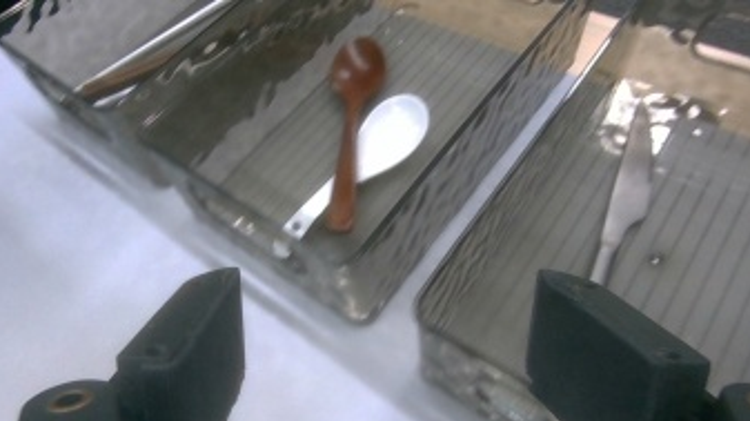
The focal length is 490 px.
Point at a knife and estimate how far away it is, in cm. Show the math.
Pixel: (628, 201)
Edges: (612, 191), (648, 201)
Apparent size = √((648 - 612)² + (201 - 191)²) = 37 px
True size ≈ 2.1 cm
Distance from the camera = focal length × true size / apparent size = 490 × 2.1 / 37 = 27.8 cm
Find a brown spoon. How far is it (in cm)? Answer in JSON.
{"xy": [357, 72], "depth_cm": 34.3}
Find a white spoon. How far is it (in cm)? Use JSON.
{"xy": [392, 128], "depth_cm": 31.4}
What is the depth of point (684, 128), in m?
0.307
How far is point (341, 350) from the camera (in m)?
0.269
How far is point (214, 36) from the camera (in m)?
0.305
